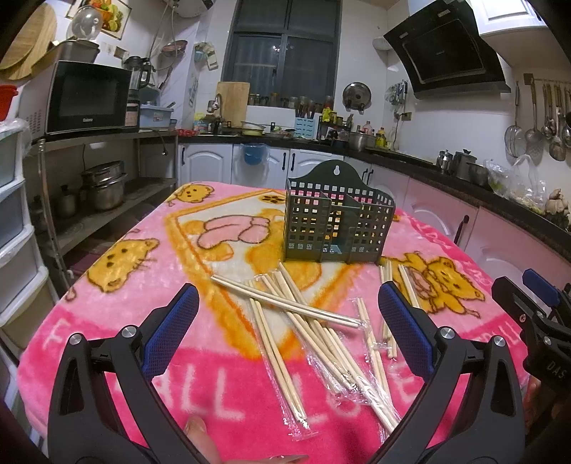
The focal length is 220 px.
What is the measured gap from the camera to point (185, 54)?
4.370 feet

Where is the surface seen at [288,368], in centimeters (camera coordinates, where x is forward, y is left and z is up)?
(17.2, -0.3, -13.0)

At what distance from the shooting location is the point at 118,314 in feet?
0.613

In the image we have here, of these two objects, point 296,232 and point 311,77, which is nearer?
point 296,232

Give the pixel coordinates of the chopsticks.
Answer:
(285,303)

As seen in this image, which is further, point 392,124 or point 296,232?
point 392,124

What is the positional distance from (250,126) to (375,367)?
1.864 m

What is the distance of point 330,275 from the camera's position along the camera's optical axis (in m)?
0.324

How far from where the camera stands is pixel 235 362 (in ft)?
0.564

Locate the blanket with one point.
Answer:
(106, 328)

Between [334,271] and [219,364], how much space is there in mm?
224

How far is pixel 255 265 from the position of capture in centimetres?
32.8

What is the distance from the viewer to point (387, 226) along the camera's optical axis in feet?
1.126

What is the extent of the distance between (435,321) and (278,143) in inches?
58.18

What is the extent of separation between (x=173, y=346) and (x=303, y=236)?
0.282 m

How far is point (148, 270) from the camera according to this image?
275 millimetres

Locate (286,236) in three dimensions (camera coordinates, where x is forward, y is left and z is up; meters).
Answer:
(0.340, -0.002, -0.013)

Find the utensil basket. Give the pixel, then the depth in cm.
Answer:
(337,228), 36.1 cm

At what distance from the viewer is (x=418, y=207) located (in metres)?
0.740
